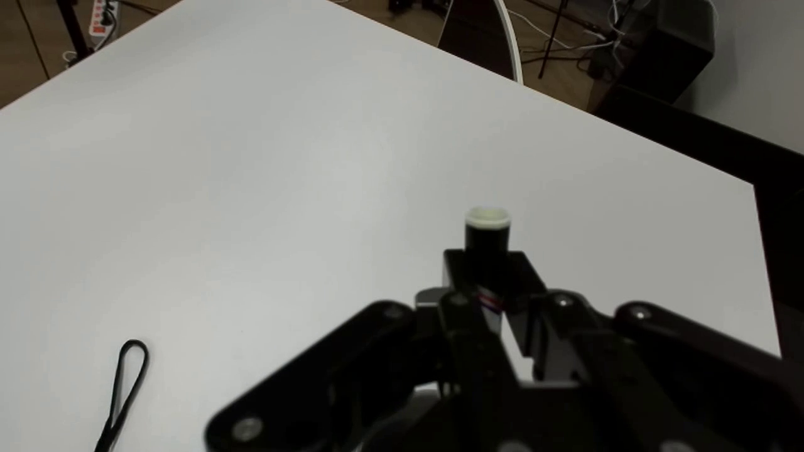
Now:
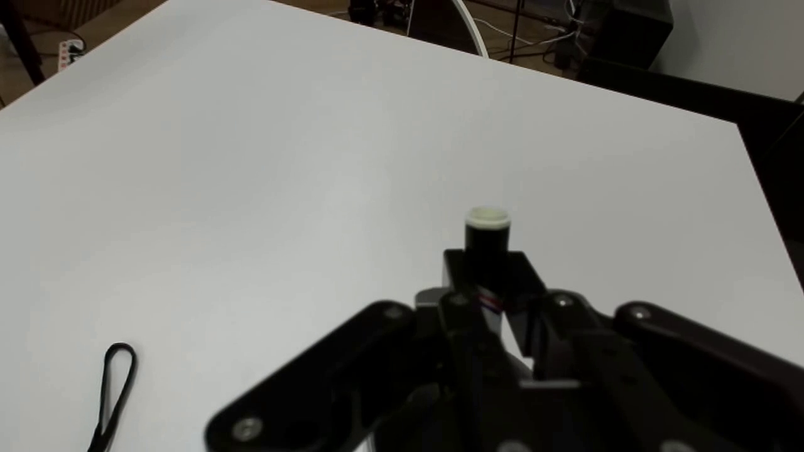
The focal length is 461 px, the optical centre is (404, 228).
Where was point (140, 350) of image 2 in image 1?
[152, 347]
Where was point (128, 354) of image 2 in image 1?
[141, 351]
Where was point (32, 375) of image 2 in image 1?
[54, 360]
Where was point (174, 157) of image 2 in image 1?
[203, 154]
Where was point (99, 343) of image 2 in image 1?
[111, 339]
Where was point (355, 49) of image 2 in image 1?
[390, 59]
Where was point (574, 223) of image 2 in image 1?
[575, 272]
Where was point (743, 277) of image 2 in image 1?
hidden
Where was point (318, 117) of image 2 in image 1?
[345, 128]
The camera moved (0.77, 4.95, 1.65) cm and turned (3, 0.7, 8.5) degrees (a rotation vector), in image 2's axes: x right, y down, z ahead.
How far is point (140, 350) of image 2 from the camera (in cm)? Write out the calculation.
In image 1: (152, 347)
Lens distortion: small
With the camera's turn undone = (152, 347) rotated by (-3, -0.7, -8.5) degrees = (163, 411)
Disparity in y = 411 − 350 = 61 px
Pixels from centre = 411 − 228 = 183 px
Depth = (focal length × move down − pixels from centre × move ahead) / disparity = (461 × 4.95 − 183 × 1.65) / 61 = (2281.95 − 301.95) / 61 = 1980 / 61 = 32.5 cm
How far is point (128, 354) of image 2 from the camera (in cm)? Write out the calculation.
In image 1: (141, 351)
Lens distortion: small
With the camera's turn undone = (141, 351) rotated by (-3, -0.7, -8.5) degrees = (152, 417)
Disparity in y = 417 − 354 = 63 px
Pixels from centre = 417 − 228 = 189 px
Depth = (focal length × move down − pixels from centre × move ahead) / disparity = (461 × 4.95 − 189 × 1.65) / 63 = (2281.95 − 311.85) / 63 = 1970.1 / 63 = 31.3 cm
